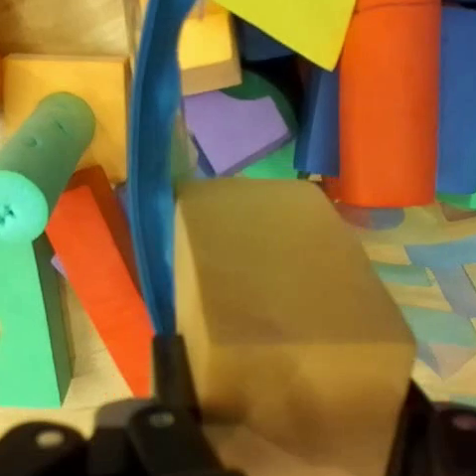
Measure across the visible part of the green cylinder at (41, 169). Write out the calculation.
Actual size ≈ 3.6 cm
Endpoints: (1, 148), (67, 184)
Size in the image = √((67 − 1)² + (184 − 148)²) = 75 px
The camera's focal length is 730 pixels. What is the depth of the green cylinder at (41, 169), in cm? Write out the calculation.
Distance from the camera = focal length × actual size ÷ size in the image = 730 × 3.6 ÷ 75 = 35.0 cm
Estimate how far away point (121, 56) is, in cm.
43.7
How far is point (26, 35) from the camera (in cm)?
44.3
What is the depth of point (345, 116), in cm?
29.9
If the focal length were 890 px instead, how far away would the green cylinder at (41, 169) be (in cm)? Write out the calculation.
Distance from the camera = focal length × actual size ÷ size in the image = 890 × 3.6 ÷ 75 = 42.7 cm
